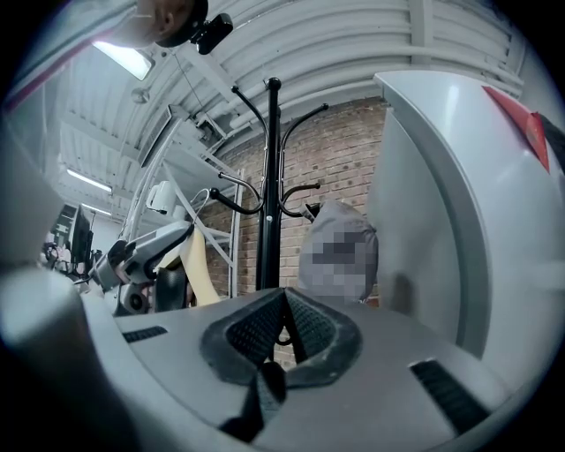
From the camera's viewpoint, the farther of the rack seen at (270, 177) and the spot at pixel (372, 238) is the rack seen at (270, 177).
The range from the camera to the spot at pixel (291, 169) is 94.8 centimetres.
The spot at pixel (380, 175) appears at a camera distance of 32.8 centimetres.
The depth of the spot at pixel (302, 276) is 18.5 centimetres.
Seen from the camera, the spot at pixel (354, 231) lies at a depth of 17.5 centimetres.
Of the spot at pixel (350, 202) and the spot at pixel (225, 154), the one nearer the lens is the spot at pixel (350, 202).
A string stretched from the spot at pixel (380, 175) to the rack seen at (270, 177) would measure 31.3 centimetres.
